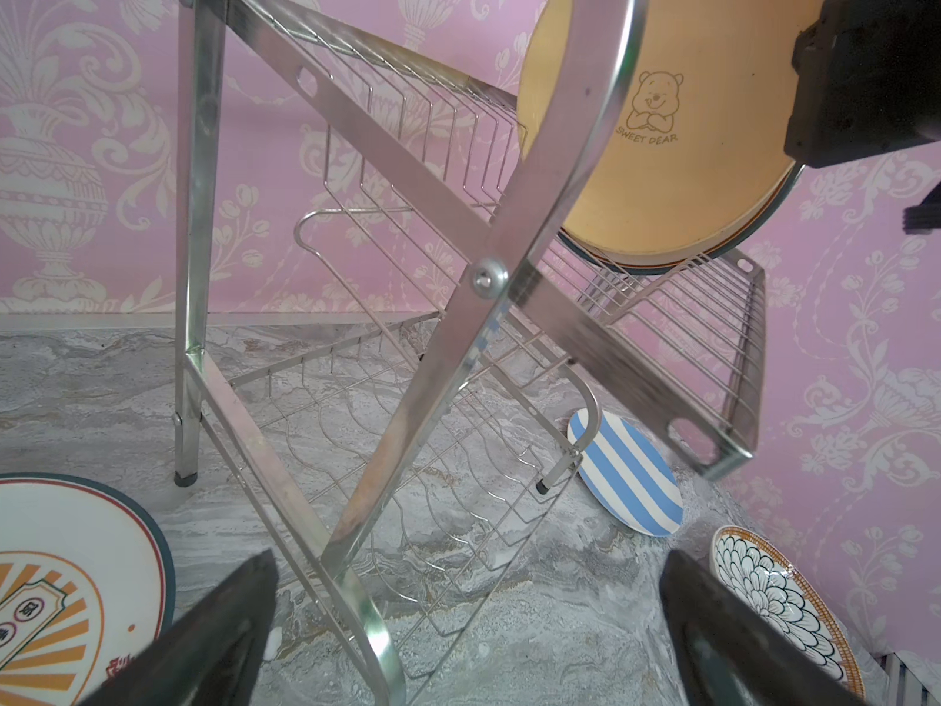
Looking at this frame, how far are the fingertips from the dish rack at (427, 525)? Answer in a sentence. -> Right now, the dish rack at (427, 525) is 33.5 cm from the gripper tips.
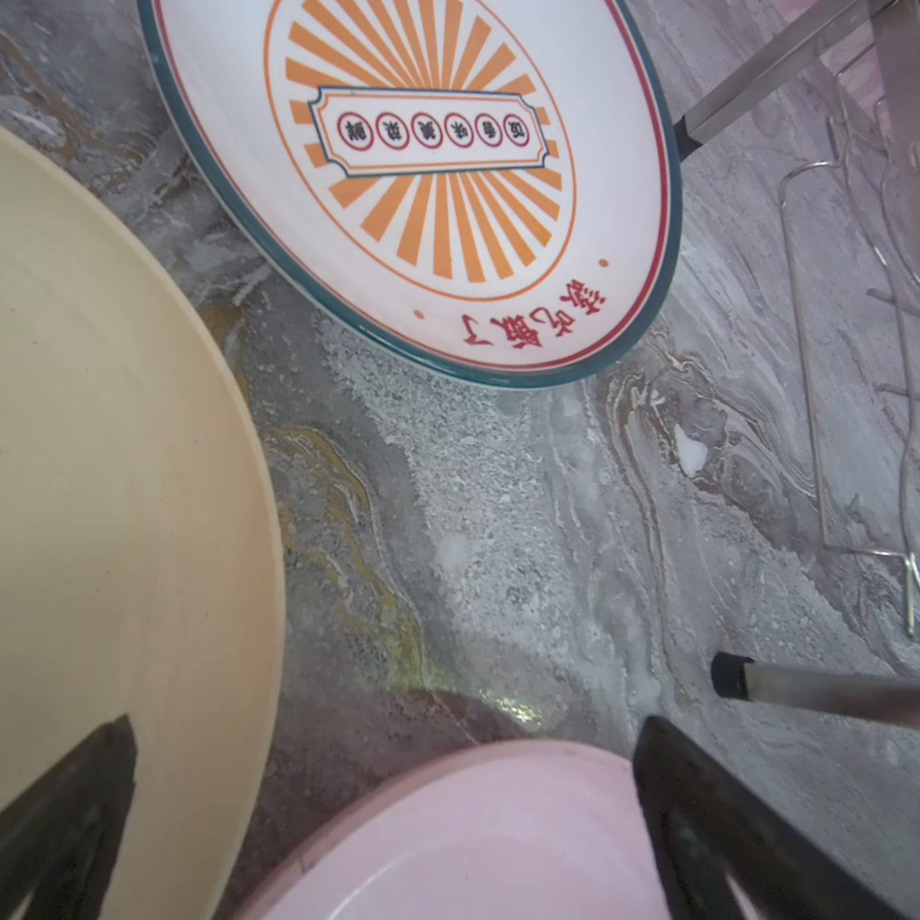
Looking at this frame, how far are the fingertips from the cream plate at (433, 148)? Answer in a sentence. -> Right now, the cream plate at (433, 148) is 17.2 cm from the gripper tips.
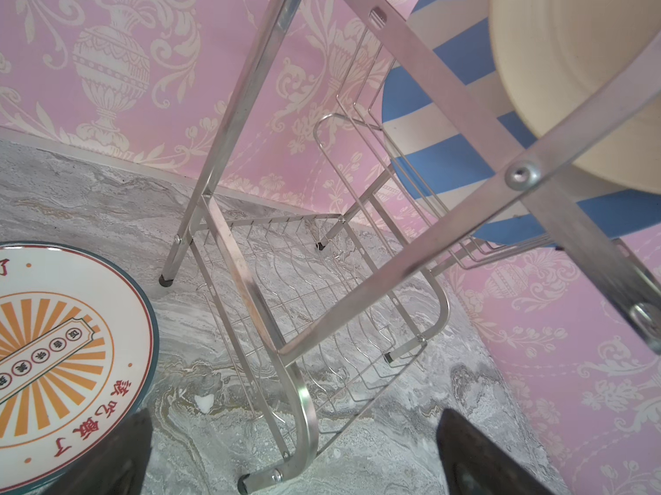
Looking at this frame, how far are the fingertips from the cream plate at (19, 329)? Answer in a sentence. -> Right now, the cream plate at (19, 329) is 29.3 cm from the gripper tips.
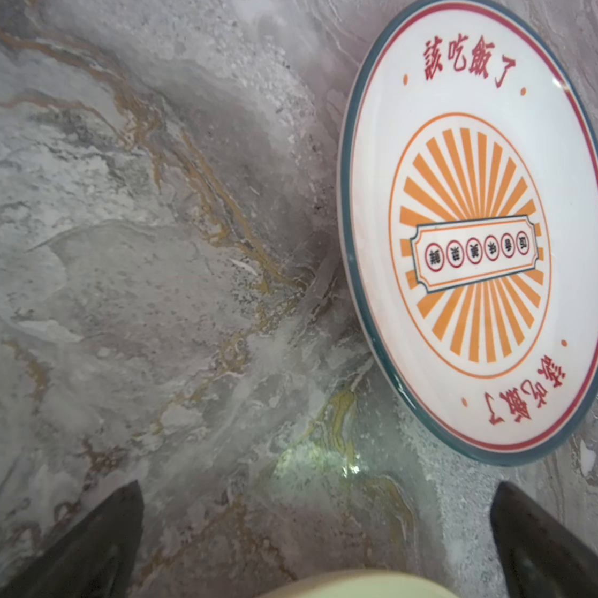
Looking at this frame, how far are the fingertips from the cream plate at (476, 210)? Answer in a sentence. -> Right now, the cream plate at (476, 210) is 15.1 cm from the gripper tips.
